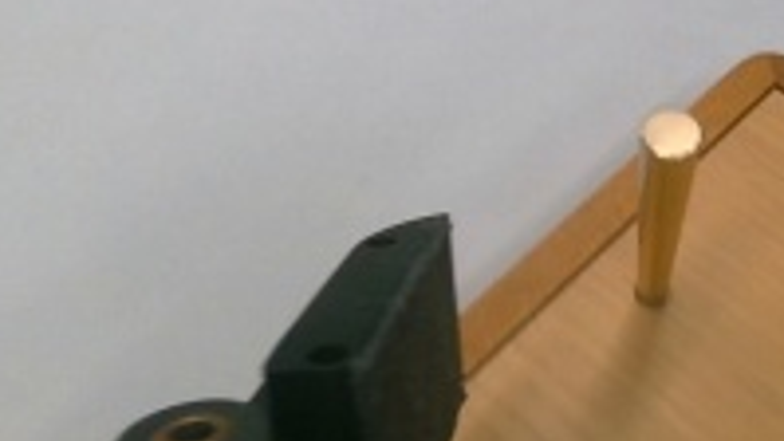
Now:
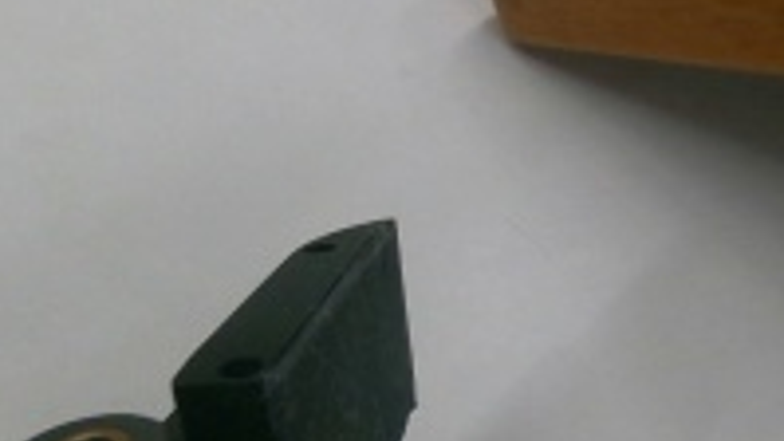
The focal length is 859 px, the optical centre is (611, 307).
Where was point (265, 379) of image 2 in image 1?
on the gripper
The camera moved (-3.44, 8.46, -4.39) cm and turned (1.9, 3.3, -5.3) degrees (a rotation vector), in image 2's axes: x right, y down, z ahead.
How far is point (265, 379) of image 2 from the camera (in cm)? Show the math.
Same point in image 1: it moves with the camera, so can't triangulate
Estimated depth ≈ 7.0 cm
